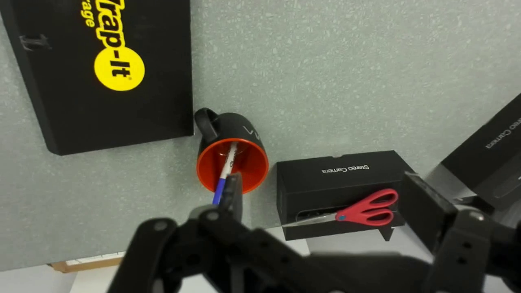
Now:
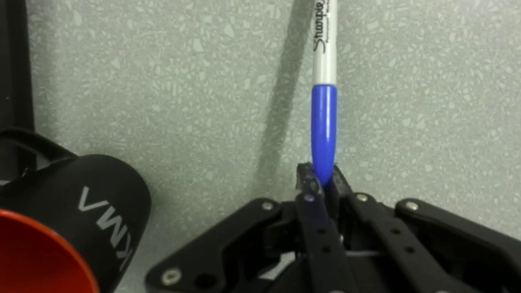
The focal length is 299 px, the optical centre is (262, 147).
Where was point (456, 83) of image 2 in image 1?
[393, 46]
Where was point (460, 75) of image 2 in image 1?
[394, 42]
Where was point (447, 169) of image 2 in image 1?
[393, 85]
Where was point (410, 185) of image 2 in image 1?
[377, 96]
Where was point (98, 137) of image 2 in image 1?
[226, 105]
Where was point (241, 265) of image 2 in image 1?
on the gripper
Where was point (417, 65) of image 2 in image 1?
[375, 41]
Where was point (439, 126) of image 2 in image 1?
[388, 66]
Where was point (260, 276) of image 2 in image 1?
on the gripper
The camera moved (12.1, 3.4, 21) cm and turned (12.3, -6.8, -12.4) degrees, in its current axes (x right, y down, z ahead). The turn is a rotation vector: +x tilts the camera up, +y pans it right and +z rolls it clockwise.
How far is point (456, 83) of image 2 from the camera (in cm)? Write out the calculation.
Match in image 1: (393, 46)
Lens distortion: small
Without the rotation = (393, 46) rotated by (-12.3, 6.8, 12.4) degrees = (444, 144)
Shift in y = 144 - 83 = 61 px
Pixels from centre = 144 - 147 = -3 px
Depth = (focal length * move down - pixels from centre * move ahead) / shift = (299 * 3.4 - (-3) * 21) / 61 = (1016.6 - (-63)) / 61 = 1079.6 / 61 = 17.7 cm
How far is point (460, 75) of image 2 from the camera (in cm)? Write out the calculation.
Match in image 1: (394, 42)
Lens distortion: small
Without the rotation = (394, 42) rotated by (-12.3, 6.8, 12.4) degrees = (446, 140)
Shift in y = 140 - 75 = 65 px
Pixels from centre = 140 - 147 = -7 px
Depth = (focal length * move down - pixels from centre * move ahead) / shift = (299 * 3.4 - (-7) * 21) / 65 = (1016.6 - (-147)) / 65 = 1163.6 / 65 = 17.9 cm
